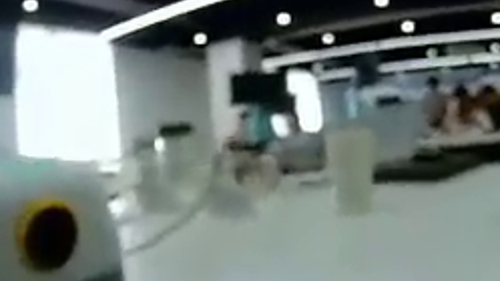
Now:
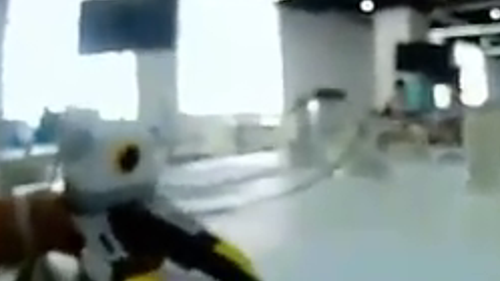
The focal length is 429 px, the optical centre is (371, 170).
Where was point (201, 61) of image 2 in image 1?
[40, 106]
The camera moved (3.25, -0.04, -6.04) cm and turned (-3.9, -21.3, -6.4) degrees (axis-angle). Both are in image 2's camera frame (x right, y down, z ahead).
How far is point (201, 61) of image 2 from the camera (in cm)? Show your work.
Match in image 1: (40, 106)
Lens distortion: too large to triangulate
Estimated depth ≈ 495.1 cm
